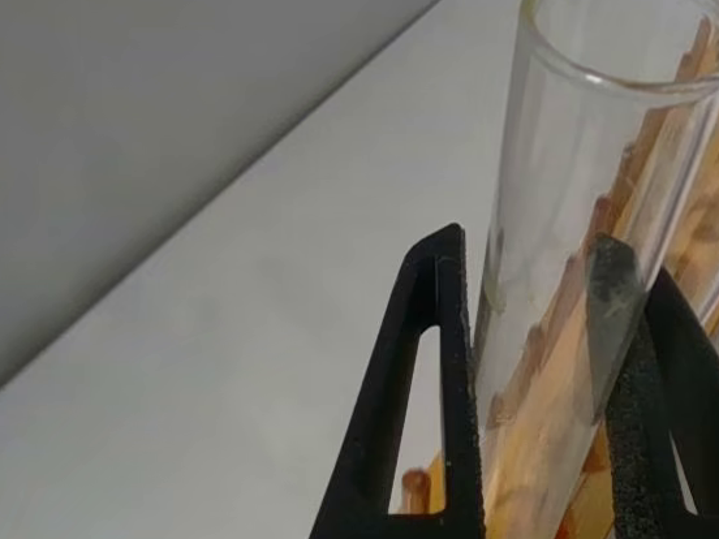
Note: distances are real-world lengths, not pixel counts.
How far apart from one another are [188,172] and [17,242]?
0.269 ft

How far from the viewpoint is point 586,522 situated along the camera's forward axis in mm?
266

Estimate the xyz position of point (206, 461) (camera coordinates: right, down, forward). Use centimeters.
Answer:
(-5.3, 6.8, 30.5)

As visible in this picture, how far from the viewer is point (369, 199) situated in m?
0.378

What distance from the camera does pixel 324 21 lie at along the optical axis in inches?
15.91

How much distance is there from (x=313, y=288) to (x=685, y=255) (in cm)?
15.9

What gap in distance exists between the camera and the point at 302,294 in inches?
13.70

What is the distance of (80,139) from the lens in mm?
319

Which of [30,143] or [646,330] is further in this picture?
[30,143]

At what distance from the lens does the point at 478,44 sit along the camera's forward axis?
44.2cm

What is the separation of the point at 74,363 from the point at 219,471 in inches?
2.98

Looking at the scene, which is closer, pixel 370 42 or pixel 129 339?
pixel 129 339

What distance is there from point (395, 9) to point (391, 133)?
84mm

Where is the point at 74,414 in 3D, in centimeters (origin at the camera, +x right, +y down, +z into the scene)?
(-10.3, 5.3, 32.0)

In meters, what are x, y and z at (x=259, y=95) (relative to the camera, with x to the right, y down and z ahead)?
(-0.043, -0.078, 0.388)

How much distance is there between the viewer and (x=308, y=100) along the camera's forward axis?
421 millimetres

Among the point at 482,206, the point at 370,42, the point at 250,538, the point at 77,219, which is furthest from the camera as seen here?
the point at 370,42

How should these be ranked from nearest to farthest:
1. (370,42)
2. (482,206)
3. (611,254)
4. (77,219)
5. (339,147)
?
(611,254) → (77,219) → (482,206) → (339,147) → (370,42)

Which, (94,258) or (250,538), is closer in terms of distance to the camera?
(250,538)

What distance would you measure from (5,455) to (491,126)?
249mm

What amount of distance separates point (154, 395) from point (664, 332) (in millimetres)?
249

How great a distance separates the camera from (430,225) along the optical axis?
367 mm

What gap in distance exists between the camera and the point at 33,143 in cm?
30.2
